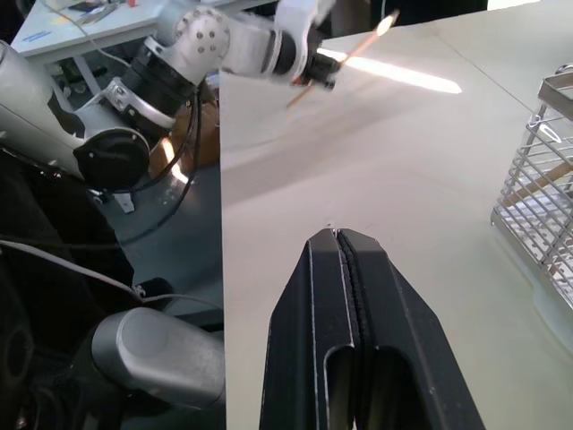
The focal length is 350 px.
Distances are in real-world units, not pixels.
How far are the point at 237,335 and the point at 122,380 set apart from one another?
186 mm

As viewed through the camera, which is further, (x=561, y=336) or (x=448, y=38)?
(x=448, y=38)

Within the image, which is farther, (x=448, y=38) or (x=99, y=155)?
(x=448, y=38)

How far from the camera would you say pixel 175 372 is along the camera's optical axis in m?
0.423

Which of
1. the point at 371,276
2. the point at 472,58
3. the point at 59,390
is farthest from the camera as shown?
the point at 472,58

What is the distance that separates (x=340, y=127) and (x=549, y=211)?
27.0 centimetres

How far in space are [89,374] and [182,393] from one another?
0.367 ft

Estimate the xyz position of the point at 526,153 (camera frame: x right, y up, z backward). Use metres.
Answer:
(0.187, 0.048, -0.266)

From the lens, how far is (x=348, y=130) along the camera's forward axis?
0.458m

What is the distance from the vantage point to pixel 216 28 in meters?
0.317

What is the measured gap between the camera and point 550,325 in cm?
25.3

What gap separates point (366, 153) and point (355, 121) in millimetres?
72

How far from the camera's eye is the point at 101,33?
917 millimetres

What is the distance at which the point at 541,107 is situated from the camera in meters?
0.237

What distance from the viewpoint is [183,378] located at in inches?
16.83

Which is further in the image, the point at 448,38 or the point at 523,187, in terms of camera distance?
the point at 448,38

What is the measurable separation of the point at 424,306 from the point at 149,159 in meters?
0.329

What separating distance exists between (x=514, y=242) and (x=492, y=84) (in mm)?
307

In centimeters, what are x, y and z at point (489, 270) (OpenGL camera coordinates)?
(17.2, -4.5, -29.0)

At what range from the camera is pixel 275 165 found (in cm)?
42.8

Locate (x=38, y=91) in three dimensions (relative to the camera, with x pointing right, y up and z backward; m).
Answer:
(-0.189, 0.096, -0.268)

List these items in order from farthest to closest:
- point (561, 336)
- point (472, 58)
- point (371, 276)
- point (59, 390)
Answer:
point (472, 58)
point (59, 390)
point (561, 336)
point (371, 276)

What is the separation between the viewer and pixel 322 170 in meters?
0.409
